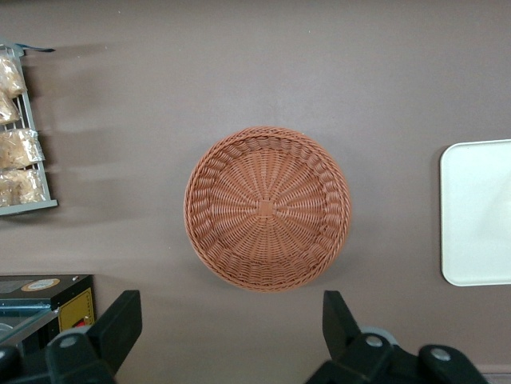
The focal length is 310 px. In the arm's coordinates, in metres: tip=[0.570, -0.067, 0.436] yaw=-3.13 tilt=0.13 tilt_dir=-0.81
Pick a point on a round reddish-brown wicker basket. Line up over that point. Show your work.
Round reddish-brown wicker basket: pixel (268, 204)
Going straight down, the gripper lands at: (269, 208)
Offset right in the image ~ -0.002 m
Offset up in the image ~ 0.007 m
Image right, in the arm's axes = (cos(yaw), sin(yaw)) = (cos(-3.13), sin(-3.13)) = (-1.000, -0.012)
Image up, in the arm's axes = (-sin(yaw), cos(yaw)) = (0.012, -1.000)
Move = offset right * image right + offset up * image up = -0.002 * (-1.000, -0.012) + 0.007 * (0.012, -1.000) = (0.002, -0.007) m
Target = tip + move = (0.570, -0.067) + (0.002, -0.007) = (0.572, -0.074) m
Length of the move = sqrt(0.002**2 + (-0.007)**2) = 0.007 m
Lined up to begin with (within 0.02 m)? 0.007 < 0.02, so yes
